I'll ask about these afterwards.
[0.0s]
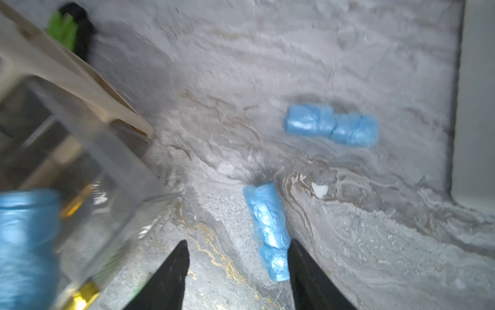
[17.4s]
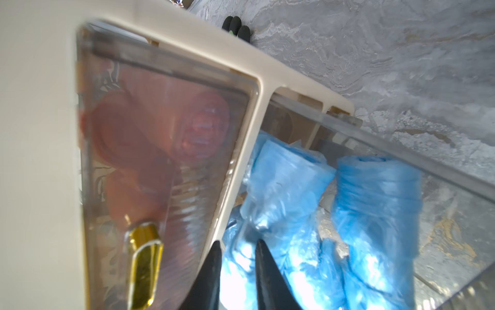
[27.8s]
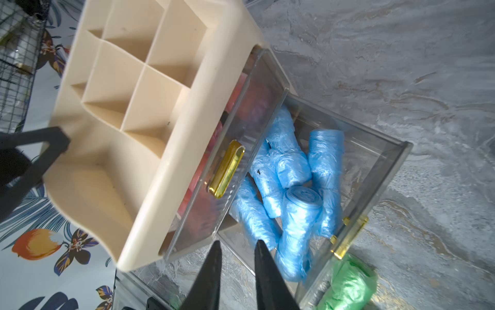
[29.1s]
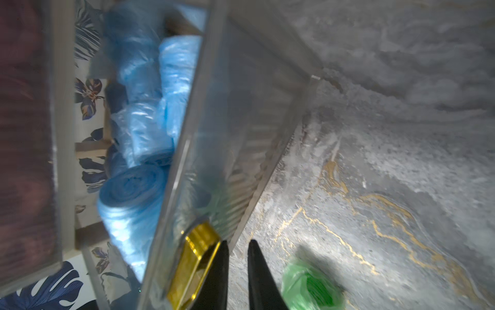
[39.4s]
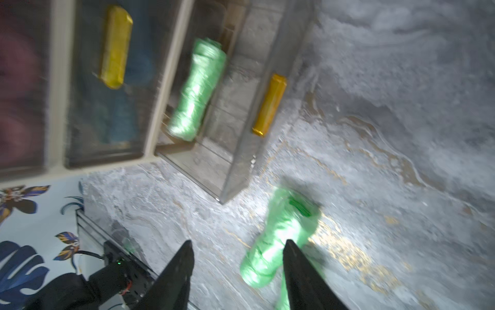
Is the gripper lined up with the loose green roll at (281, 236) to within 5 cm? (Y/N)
N.
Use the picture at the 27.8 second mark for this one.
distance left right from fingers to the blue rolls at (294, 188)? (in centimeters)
Right: 5.9 cm.
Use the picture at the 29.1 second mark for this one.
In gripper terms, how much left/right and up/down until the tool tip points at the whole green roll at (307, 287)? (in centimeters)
Right: 6.2 cm / down: 8.6 cm.
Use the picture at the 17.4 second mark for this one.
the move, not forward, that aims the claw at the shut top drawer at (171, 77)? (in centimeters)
Left: 2.4 cm / up: 8.2 cm.
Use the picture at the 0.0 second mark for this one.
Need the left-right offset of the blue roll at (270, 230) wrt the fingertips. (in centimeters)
Right: 3.3 cm.
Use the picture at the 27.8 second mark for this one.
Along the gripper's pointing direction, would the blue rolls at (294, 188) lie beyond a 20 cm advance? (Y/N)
N.
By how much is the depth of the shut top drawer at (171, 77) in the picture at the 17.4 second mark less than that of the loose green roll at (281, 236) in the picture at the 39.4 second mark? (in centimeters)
11.6 cm.
